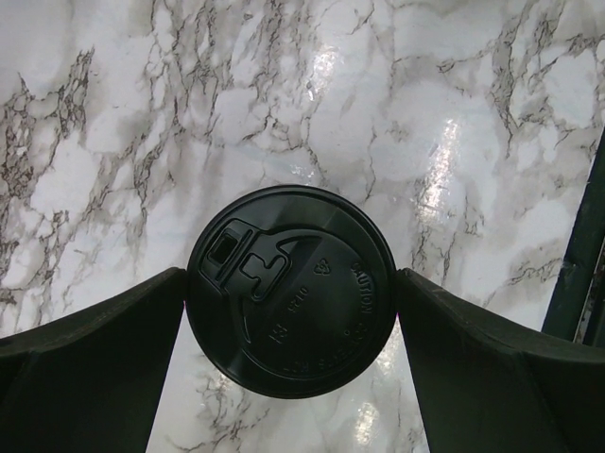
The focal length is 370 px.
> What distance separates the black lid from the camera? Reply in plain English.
The camera depth at the black lid is 5.8 inches.
